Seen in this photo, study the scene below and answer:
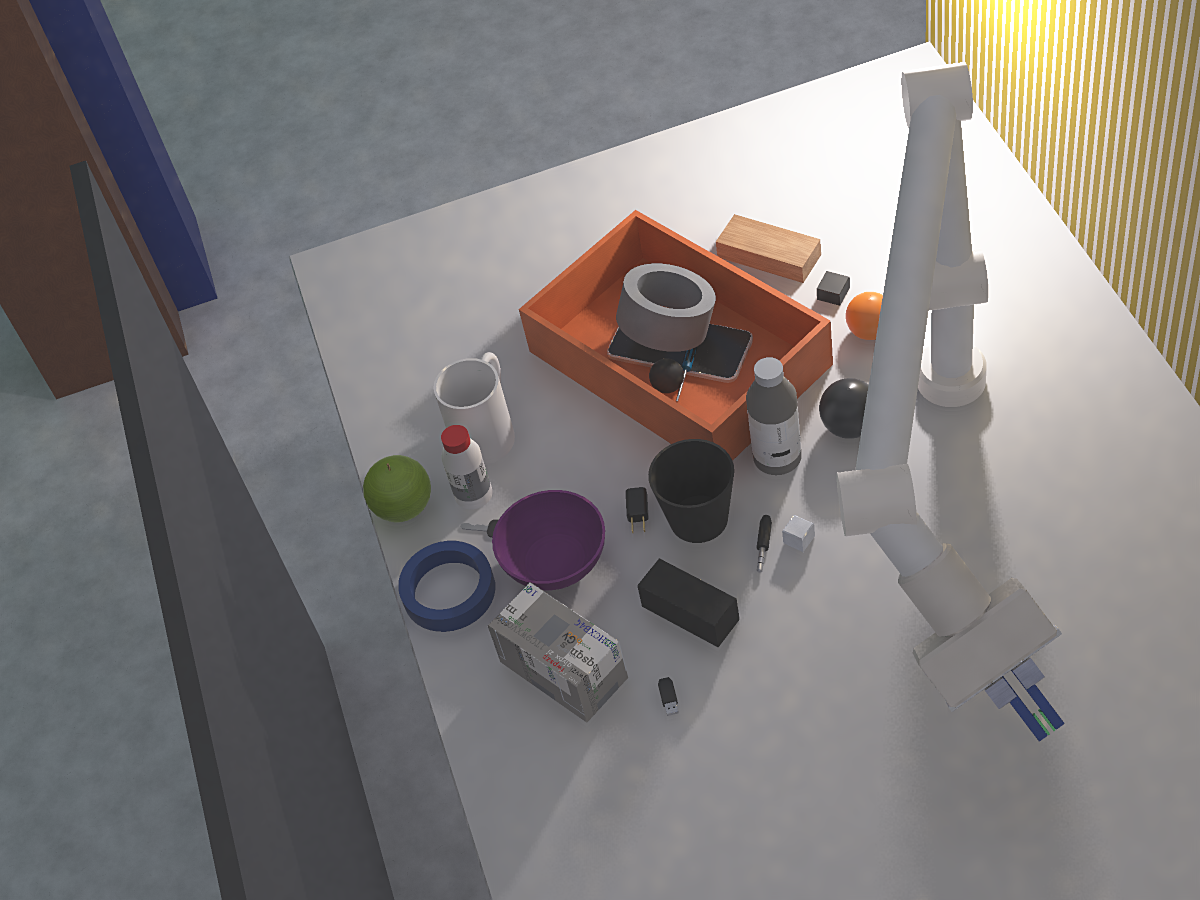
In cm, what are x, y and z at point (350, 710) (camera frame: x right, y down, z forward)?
(-39.8, 41.6, 286.5)

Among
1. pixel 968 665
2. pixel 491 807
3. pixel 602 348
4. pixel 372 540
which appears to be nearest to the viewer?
pixel 968 665

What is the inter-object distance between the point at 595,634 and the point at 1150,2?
2.701 feet

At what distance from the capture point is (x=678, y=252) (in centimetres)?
212.9

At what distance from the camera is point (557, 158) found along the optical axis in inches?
141.61

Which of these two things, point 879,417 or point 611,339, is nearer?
point 879,417

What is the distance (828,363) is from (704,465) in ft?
0.725

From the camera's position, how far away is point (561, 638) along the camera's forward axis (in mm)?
1795

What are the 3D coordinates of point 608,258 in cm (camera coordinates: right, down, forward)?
(1.0, -22.9, 214.7)

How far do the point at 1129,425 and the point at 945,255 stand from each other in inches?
11.52

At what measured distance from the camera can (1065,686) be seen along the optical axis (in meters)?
1.764

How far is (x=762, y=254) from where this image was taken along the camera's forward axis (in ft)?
7.031

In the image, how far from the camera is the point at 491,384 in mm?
2024

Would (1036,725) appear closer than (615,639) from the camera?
Yes

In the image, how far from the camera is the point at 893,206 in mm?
2200

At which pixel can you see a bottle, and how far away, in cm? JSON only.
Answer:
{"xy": [465, 468], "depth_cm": 194.5}

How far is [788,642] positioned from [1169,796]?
1.301ft

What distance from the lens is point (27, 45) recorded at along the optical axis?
110.78 inches

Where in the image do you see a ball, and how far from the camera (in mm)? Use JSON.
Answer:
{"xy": [666, 375], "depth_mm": 2018}
